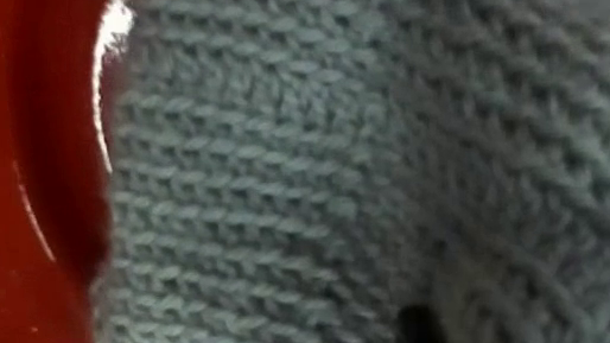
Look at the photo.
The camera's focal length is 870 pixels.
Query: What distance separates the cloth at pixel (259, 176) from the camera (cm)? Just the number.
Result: 17.6
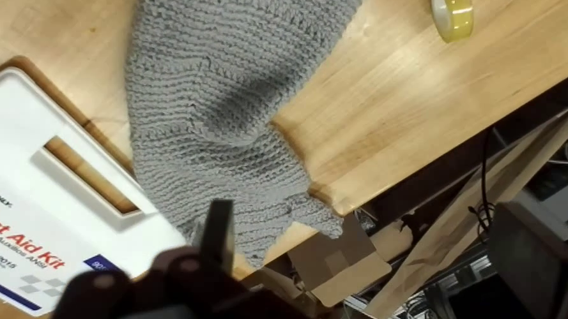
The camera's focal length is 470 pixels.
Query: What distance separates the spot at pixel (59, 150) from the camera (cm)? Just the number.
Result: 38.4
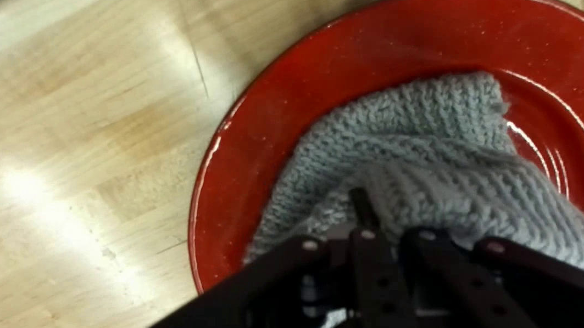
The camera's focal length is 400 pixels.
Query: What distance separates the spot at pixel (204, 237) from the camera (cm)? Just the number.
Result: 21.0
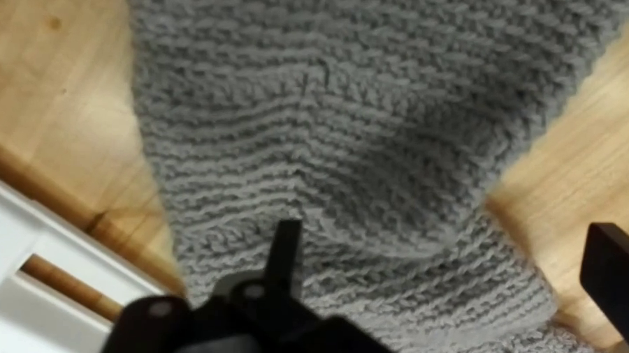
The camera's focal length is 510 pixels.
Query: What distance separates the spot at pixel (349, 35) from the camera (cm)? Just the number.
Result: 15.2
